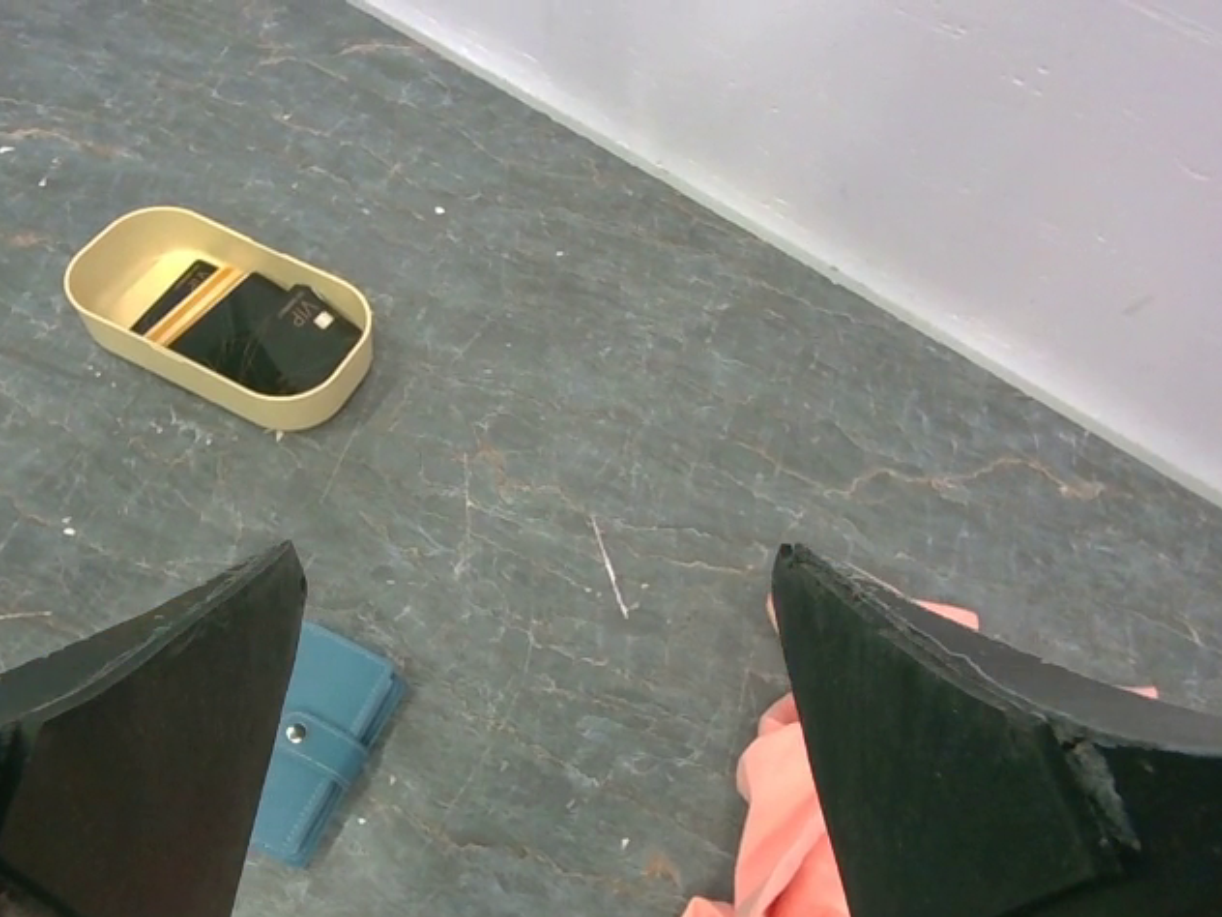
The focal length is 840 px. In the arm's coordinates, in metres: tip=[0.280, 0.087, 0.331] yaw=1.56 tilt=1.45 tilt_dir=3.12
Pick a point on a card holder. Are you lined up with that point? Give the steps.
Card holder: pixel (347, 687)
Going straight down, the gripper lands at: (461, 834)
Error right in the picture ≈ -0.062 m
Error up in the picture ≈ 0.063 m
Picture right, in the arm's axes = (cos(yaw), sin(yaw)) = (cos(1.56), sin(1.56)) = (0.011, 1.000)
Picture up, in the arm's axes = (-sin(yaw), cos(yaw)) = (-1.000, 0.011)
Move = error right × picture right + error up × picture up = -0.062 × (0.011, 1.000) + 0.063 × (-1.000, 0.011) = (-0.064, -0.061) m
New position = tip + move = (0.280, 0.087) + (-0.064, -0.061) = (0.216, 0.026) m
Distance to move = √((-0.064)² + (-0.061)²) = 0.088 m
Lined up (within 0.02 m)? 0.088 ≥ 0.02, so no
